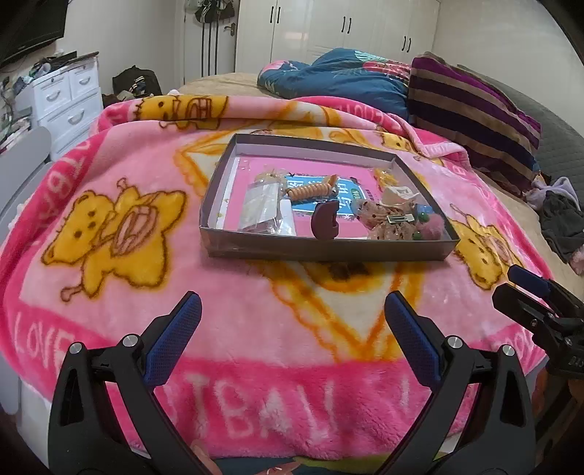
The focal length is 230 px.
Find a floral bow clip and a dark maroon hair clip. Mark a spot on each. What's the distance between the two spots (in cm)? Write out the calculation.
Floral bow clip: at (391, 219), depth ~ 25.0 cm
Dark maroon hair clip: at (324, 223), depth ~ 17.9 cm
Gap across the image ~ 9.3 cm
Depth gap = 25.0 - 17.9 = 7.1 cm
Total distance = sqrt(gap across the image**2 + depth gap**2) = sqrt(9.3**2 + 7.1**2) = 11.7 cm
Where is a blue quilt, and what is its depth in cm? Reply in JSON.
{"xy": [339, 77], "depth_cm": 57.6}
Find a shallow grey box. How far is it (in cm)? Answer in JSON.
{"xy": [329, 253], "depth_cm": 21.2}
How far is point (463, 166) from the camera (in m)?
0.536
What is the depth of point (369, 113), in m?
0.526
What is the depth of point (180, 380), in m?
0.126
